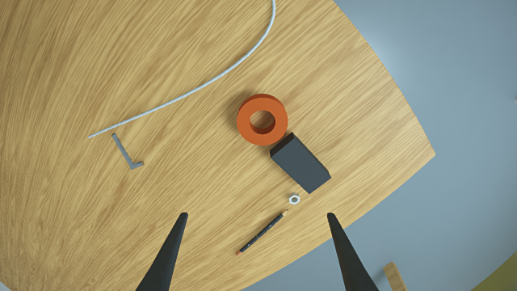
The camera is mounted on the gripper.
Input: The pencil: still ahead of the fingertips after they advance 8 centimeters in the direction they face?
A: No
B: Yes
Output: B
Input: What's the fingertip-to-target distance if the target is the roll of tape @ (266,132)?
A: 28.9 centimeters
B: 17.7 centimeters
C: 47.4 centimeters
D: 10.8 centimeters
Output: B
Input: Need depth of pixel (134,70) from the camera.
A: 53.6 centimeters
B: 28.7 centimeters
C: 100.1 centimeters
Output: B
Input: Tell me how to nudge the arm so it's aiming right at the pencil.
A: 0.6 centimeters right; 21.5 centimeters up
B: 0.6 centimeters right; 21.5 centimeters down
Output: B
